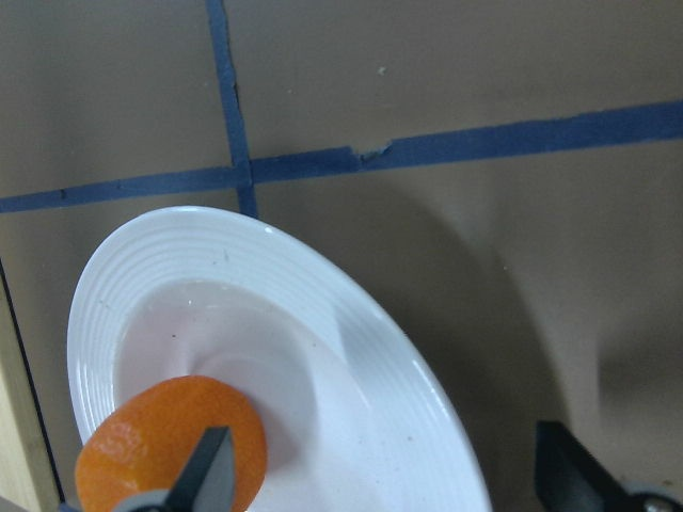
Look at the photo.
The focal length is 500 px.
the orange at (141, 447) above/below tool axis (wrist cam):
Down by 0.7 inches
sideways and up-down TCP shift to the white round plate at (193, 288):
Left by 2.9 inches, then up by 1.5 inches
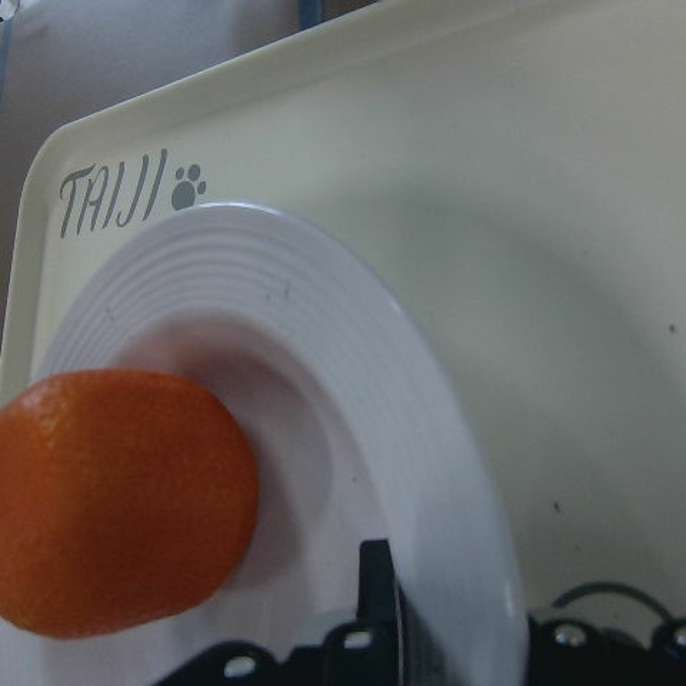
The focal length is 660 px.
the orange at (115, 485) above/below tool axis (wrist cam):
Up by 0.9 inches
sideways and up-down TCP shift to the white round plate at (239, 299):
Left by 1.8 inches, then up by 2.7 inches
